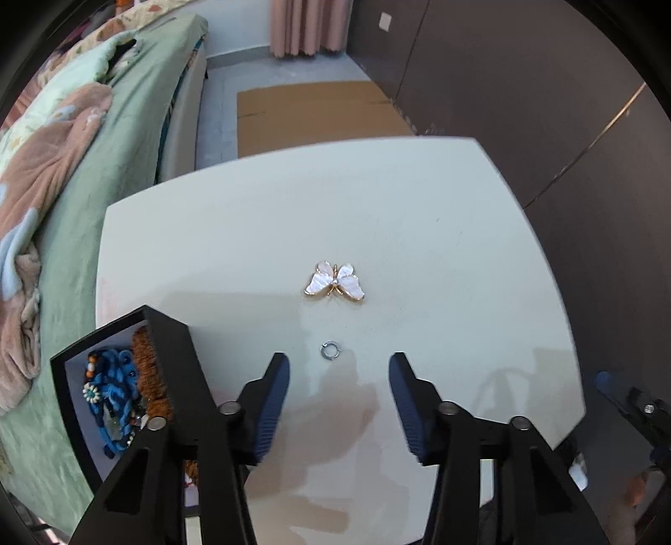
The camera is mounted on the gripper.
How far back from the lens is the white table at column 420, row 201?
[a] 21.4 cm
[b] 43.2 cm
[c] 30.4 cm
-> a
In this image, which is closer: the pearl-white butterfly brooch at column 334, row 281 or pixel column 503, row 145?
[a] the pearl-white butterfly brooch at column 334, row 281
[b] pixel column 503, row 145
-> a
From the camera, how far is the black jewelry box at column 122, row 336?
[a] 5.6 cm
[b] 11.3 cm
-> b
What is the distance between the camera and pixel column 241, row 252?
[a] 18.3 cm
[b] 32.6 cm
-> a
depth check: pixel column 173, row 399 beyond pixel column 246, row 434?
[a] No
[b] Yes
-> b
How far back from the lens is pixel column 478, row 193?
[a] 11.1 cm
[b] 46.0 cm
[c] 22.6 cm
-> c
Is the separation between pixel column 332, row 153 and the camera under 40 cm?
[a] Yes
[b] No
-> a
